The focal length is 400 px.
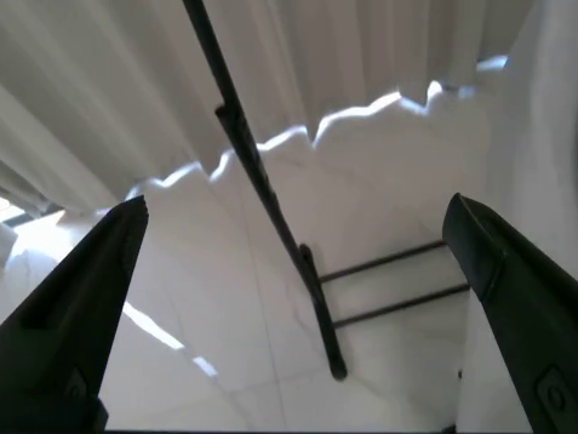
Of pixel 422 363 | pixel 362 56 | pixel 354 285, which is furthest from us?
pixel 362 56

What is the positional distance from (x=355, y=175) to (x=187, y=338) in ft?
2.503

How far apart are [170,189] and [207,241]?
31.5 centimetres

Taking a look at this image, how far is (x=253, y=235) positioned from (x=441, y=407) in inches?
28.38

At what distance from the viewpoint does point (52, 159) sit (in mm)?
1279

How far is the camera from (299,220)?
4.296ft

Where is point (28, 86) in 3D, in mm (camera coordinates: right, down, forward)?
(-762, -382, 1091)

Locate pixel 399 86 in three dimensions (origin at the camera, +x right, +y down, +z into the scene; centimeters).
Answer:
(39.4, -47.0, 144.1)

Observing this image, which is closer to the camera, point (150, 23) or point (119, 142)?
point (150, 23)

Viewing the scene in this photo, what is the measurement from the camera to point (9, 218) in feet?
4.954

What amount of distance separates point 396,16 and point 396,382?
1.067 meters

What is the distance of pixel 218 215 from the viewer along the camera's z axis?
1.393 m

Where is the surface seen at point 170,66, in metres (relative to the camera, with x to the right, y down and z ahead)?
(-0.367, -0.465, 1.186)

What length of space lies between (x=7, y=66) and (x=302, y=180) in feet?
3.110

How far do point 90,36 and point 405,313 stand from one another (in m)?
1.149

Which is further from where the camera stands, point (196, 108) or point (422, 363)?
point (196, 108)

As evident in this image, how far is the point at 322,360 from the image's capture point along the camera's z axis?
1050 mm

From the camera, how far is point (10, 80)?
3.460 ft

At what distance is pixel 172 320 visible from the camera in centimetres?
120.6

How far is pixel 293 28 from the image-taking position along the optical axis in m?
1.189

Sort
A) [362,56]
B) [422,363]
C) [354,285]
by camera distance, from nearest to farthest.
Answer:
[422,363]
[354,285]
[362,56]

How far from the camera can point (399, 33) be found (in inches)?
50.37

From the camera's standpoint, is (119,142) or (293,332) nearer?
(293,332)
